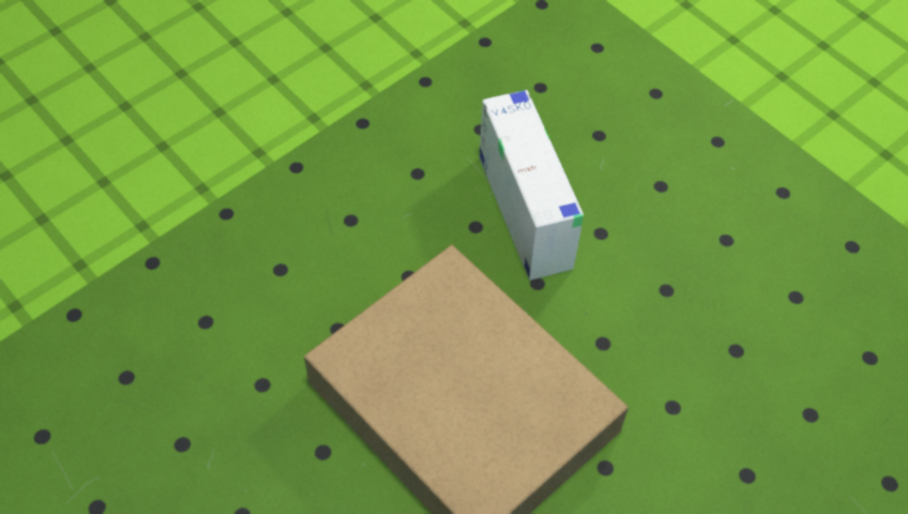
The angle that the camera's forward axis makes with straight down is 33°.
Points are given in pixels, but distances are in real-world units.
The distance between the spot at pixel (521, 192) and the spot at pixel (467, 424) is 12.4cm.
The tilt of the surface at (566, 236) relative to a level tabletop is 90°.
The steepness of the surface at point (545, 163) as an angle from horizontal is 0°.
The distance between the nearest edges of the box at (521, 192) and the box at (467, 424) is 2.8cm.
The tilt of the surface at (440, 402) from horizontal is 0°.
